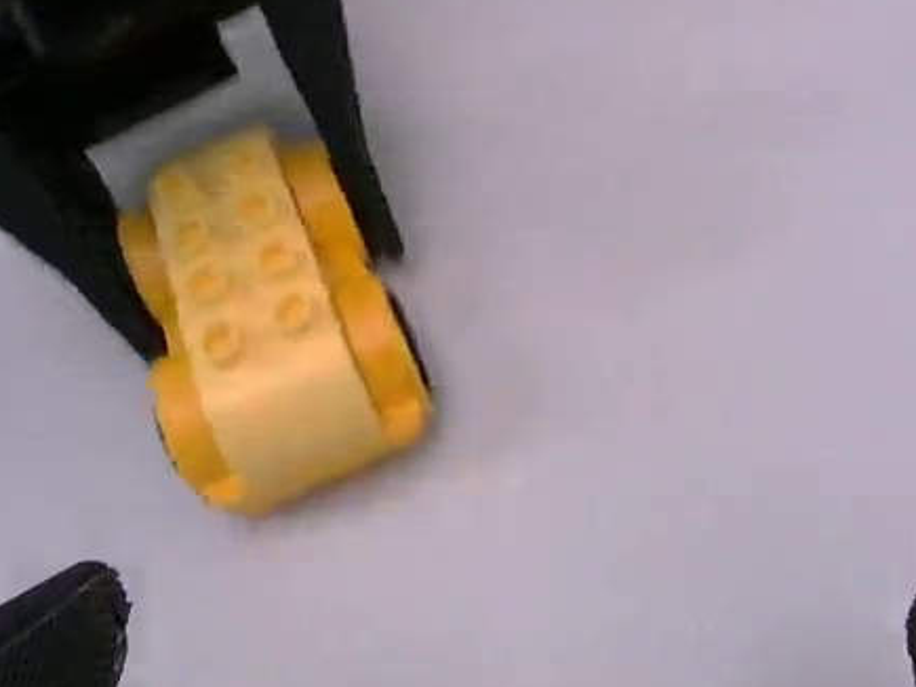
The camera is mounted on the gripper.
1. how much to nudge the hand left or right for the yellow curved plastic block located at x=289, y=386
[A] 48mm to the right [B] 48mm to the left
[B] 48mm to the left
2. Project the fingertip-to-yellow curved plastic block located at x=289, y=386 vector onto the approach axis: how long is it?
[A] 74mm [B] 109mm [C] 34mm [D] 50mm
[A] 74mm
